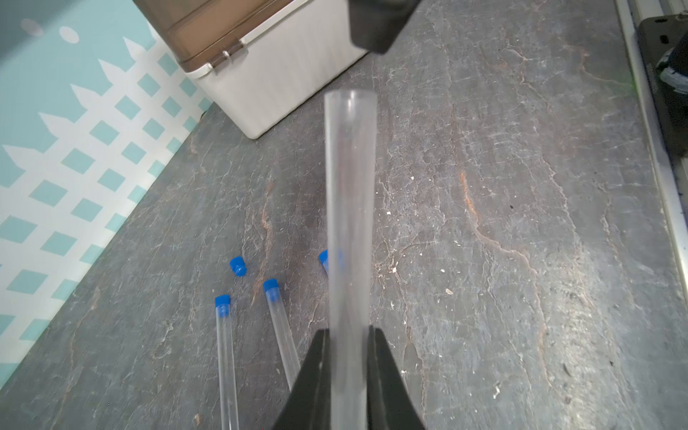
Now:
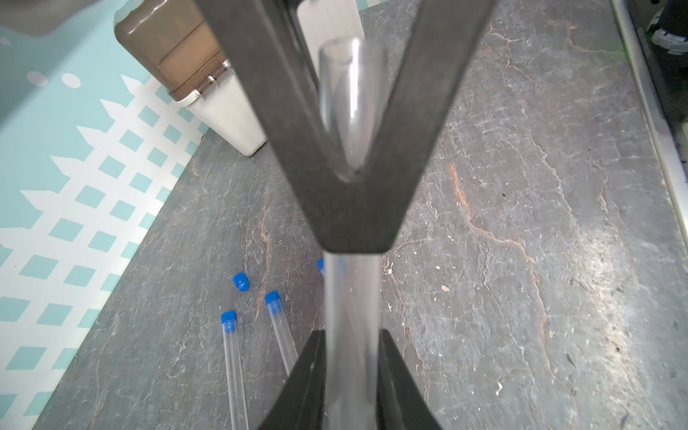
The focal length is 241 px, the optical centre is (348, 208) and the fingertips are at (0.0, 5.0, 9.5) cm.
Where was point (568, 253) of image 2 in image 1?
[570, 269]
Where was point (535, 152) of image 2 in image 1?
[543, 169]
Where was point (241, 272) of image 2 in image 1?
[238, 257]
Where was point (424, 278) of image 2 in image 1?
[428, 279]
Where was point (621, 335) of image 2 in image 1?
[615, 351]
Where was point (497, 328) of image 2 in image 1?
[498, 334]
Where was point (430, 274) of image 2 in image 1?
[434, 276]
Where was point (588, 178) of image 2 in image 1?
[593, 200]
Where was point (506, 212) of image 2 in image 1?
[513, 223]
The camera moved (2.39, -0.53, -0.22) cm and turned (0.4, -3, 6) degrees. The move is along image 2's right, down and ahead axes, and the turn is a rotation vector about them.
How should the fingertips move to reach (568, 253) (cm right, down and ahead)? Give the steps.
Match in image 1: (570, 269)
Lens distortion: small
Without the rotation = (570, 269) rotated by (-0.4, 3, -6) degrees = (601, 249)
Disparity in x = 601 - 568 = 33 px
Pixels from centre = 601 - 348 = 253 px
Depth = (focal length * move right - pixels from centre * move ahead) / disparity = (241 * 2.39 - 253 * (-0.22)) / 33 = (575.99 - (-55.66)) / 33 = 631.65 / 33 = 19.1 cm
Right of the camera ≈ 17.5 cm
Down from the camera ≈ 3.4 cm
From the fingertips = (right, down, depth) - fingertips = (17.5, 3.4, 19.1) - (0.0, 5.0, 9.5) = (17.5, -1.6, 9.6) cm
Between the fingers? no
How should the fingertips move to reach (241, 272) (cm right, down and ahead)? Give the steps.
Match in image 1: (238, 257)
Lens distortion: small
Without the rotation = (238, 257) rotated by (-0.4, 3, -6) degrees = (258, 268)
Disparity in x = 258 - 241 = 17 px
Pixels from centre = 258 - 348 = -90 px
Depth = (focal length * move right - pixels from centre * move ahead) / disparity = (241 * 2.39 - (-90) * (-0.22)) / 17 = (575.99 - 19.8) / 17 = 556.19 / 17 = 32.7 cm
Right of the camera ≈ -14.5 cm
Down from the camera ≈ 8.2 cm
From the fingertips = (right, down, depth) - fingertips = (-14.5, 8.2, 32.7) - (0.0, 5.0, 9.5) = (-14.5, 3.2, 23.2) cm
Between the fingers? no
